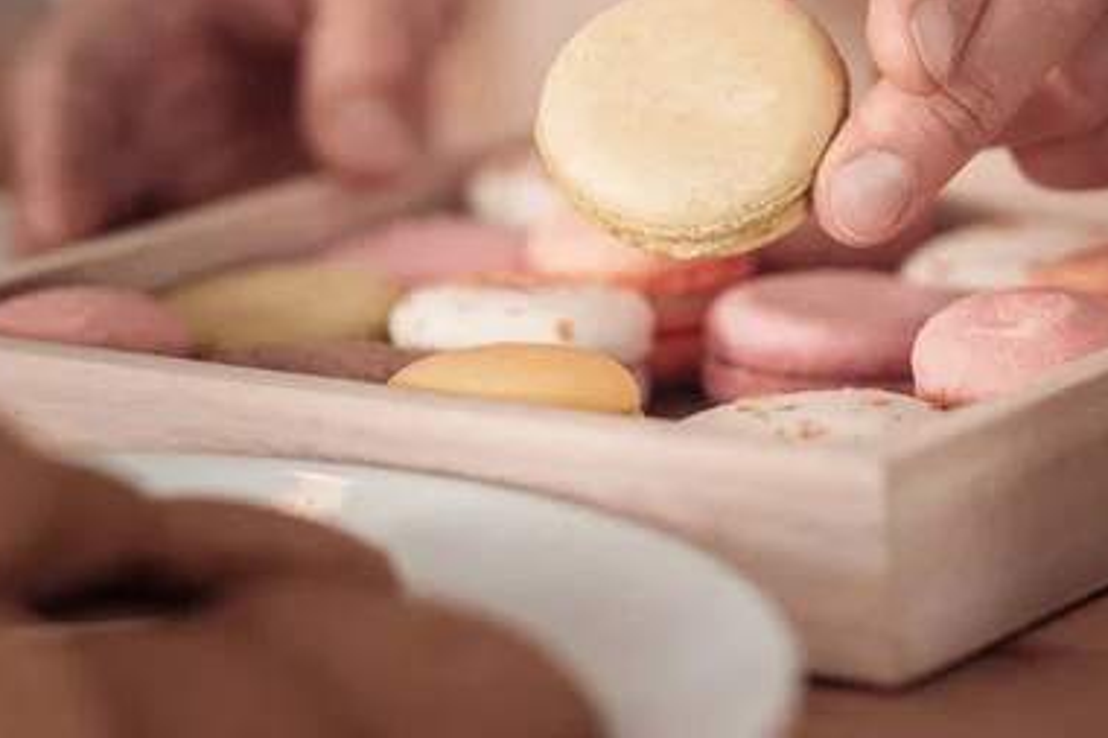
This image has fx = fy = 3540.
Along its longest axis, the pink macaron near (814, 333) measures 40 millimeters.
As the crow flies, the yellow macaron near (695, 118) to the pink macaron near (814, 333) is 49 millimeters.
